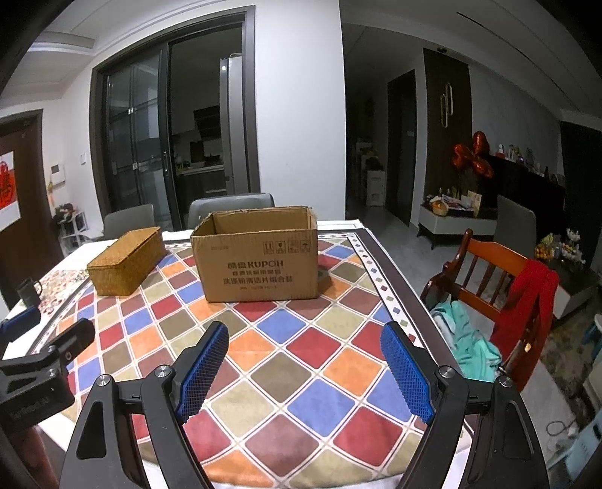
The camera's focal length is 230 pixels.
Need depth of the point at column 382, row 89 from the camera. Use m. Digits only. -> 2.85
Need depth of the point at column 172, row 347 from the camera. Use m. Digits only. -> 0.34
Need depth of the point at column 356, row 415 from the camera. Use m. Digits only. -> 0.24
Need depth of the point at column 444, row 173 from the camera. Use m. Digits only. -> 2.16
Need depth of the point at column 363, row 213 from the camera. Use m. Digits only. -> 3.29
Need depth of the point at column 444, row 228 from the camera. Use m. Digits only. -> 2.09
